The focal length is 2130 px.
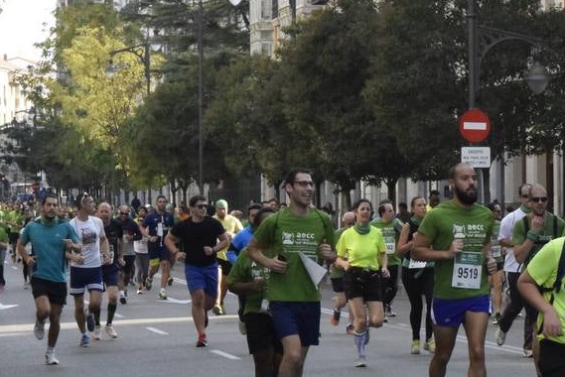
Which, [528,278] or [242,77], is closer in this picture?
[528,278]

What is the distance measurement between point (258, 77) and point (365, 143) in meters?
10.6

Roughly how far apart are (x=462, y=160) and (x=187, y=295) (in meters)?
8.85

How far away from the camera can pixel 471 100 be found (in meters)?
34.9

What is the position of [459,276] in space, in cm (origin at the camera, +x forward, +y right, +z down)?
(1385, 115, 57)

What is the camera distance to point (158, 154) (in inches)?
3104

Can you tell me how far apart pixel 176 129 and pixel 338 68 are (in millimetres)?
31680

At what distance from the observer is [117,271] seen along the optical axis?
95.6 feet

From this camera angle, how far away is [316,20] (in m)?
47.6

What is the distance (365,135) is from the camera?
45466 mm

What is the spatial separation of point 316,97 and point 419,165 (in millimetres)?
7201

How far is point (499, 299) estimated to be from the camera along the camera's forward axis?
83.3 feet

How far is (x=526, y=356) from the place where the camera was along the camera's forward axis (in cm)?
2164

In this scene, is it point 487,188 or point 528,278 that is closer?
point 528,278

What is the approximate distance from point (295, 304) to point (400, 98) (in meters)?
25.5

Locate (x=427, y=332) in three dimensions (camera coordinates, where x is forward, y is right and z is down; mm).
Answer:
(22002, 1501, 1498)

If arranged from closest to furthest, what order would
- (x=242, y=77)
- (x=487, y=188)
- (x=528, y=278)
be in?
(x=528, y=278), (x=487, y=188), (x=242, y=77)

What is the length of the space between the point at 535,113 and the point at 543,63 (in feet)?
3.08

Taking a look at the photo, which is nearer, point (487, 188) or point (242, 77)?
point (487, 188)

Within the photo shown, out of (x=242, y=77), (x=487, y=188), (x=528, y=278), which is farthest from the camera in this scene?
(x=242, y=77)

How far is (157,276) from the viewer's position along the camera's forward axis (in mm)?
52160

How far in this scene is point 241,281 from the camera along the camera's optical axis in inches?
577

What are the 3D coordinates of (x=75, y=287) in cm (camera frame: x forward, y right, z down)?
(2561, -246, 118)
